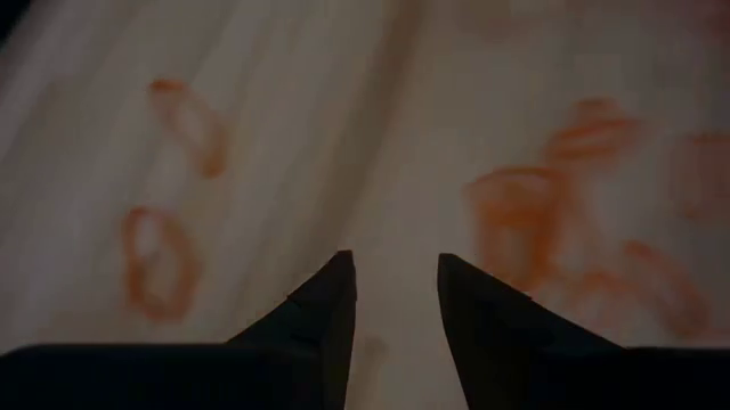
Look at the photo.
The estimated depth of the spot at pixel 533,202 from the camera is 10.6 inches.
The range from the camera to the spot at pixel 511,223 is 10.4 inches.
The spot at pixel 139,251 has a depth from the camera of 9.3 inches.
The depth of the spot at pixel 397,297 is 9.7 inches.
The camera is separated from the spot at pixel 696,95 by 12.0 inches.
